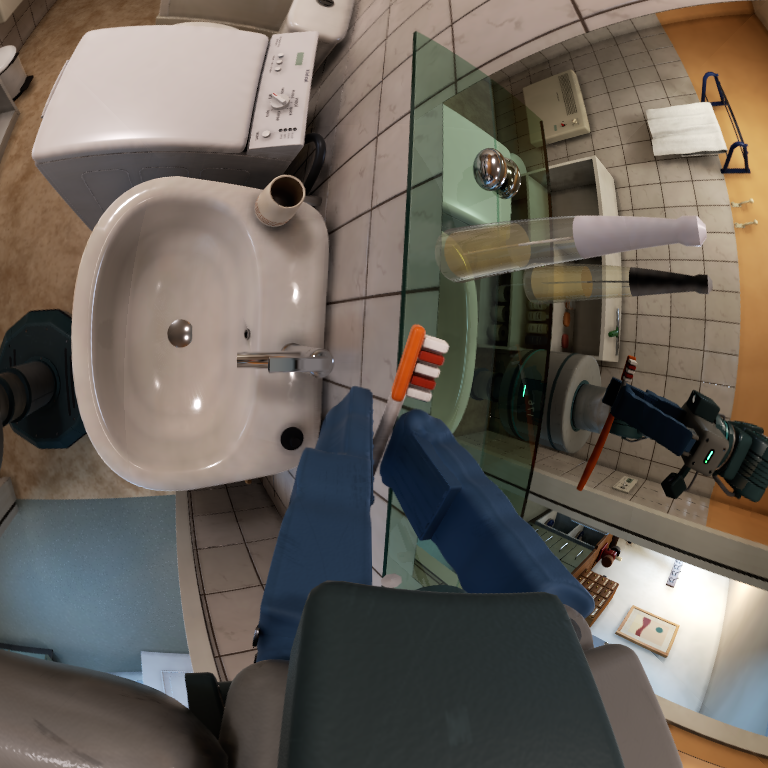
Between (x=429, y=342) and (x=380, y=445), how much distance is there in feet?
0.153

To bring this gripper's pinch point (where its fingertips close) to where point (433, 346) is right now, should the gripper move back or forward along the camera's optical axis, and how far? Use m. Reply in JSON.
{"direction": "back", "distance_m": 0.029}

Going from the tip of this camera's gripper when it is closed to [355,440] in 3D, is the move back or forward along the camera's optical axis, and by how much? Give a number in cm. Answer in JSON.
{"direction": "back", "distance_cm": 4.6}

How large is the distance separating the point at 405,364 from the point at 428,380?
11 millimetres

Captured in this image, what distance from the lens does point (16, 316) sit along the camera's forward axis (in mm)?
724

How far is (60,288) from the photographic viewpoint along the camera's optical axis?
2.746 ft

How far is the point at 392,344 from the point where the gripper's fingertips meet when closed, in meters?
0.313

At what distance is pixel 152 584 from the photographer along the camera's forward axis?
46.10 inches

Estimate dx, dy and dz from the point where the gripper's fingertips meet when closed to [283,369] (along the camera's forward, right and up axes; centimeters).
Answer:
(29.1, -12.9, 3.7)

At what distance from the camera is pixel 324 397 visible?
25.97 inches

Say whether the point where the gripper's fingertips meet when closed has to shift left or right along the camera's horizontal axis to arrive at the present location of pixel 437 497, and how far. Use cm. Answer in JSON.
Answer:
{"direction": "right", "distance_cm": 2.6}

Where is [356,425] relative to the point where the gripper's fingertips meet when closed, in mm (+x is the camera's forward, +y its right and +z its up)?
(-38, -1, 3)

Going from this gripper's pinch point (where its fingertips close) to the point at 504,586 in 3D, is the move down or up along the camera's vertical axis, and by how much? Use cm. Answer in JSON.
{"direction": "down", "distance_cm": 4.0}

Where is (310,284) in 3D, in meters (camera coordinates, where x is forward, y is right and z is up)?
(0.608, -0.142, 0.192)

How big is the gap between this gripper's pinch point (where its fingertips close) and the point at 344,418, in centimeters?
2.9

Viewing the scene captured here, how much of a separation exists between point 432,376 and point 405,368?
0.011m

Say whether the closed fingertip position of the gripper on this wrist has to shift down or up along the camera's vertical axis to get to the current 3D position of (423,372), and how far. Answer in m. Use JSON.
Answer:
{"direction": "up", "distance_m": 0.021}

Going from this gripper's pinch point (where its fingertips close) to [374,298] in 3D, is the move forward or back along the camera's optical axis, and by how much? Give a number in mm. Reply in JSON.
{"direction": "forward", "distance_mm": 341}

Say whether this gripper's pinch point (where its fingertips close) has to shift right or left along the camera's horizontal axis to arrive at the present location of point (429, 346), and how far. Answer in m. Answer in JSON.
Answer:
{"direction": "right", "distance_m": 0.025}

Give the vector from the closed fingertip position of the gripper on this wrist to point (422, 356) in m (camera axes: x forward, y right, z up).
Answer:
(-0.028, 0.023, 0.027)
